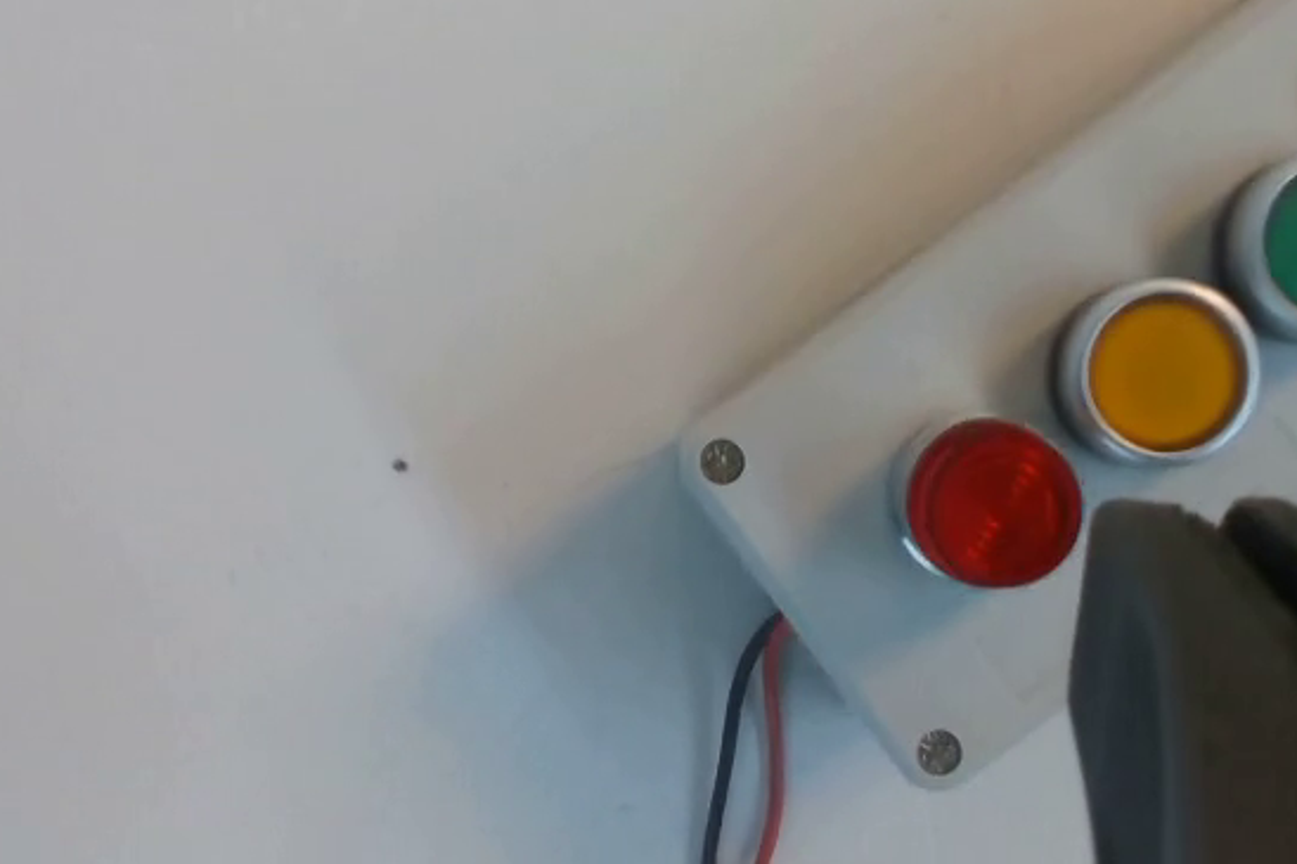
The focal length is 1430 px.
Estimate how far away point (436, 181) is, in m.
0.311
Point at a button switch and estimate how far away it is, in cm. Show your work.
Pixel: (995, 500)
Edge pixels: (891, 503), (1082, 503)
Apparent span = 1082 - 891 = 191 px
True span: about 2.9 cm
Distance = focal length * true span / apparent span = 1430 * 2.9 / 191 = 21.7 cm
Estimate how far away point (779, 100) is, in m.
0.310
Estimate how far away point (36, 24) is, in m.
0.314
